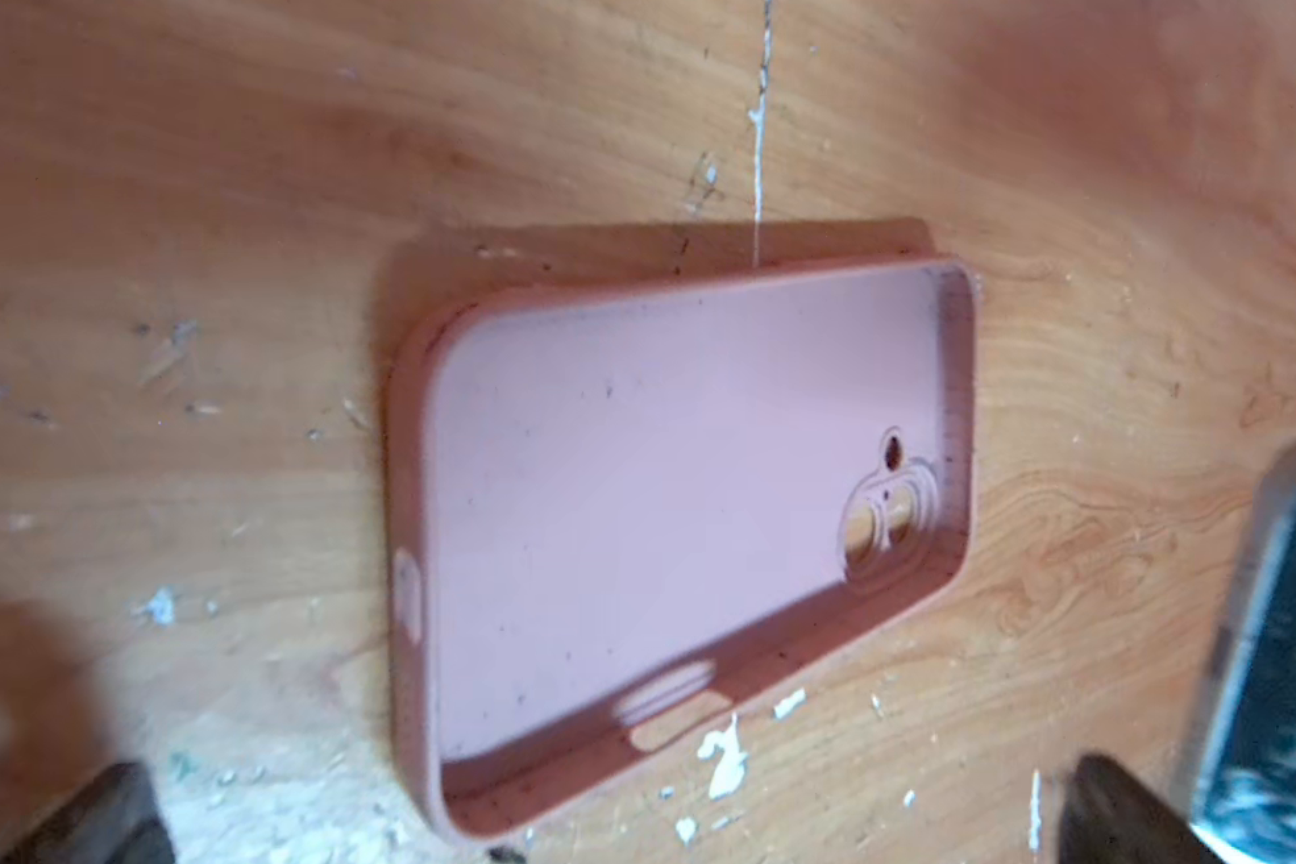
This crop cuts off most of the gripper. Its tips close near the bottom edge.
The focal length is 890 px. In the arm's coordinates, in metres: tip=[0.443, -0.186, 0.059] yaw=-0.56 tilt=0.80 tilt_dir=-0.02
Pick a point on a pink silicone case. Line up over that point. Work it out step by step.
Pink silicone case: pixel (678, 465)
Where the gripper would land: (394, 669)
Error right in the image: about 0.058 m
Error up in the image: about 0.018 m
Image right, in the arm's axes = (cos(yaw), sin(yaw)) = (cos(-0.56), sin(-0.56)) = (0.847, -0.531)
Image up, in the arm's axes = (-sin(yaw), cos(yaw)) = (0.531, 0.847)
Move = error right * image right + error up * image up = 0.058 * (0.847, -0.531) + 0.018 * (0.531, 0.847) = (0.059, -0.016) m
Goal = tip + move = (0.443, -0.186) + (0.059, -0.016) = (0.502, -0.202) m
Length of the move = sqrt(0.059^2 + (-0.016)^2) = 0.061 m
Lined up already (within 0.02 m)? 0.061 >= 0.02, so no
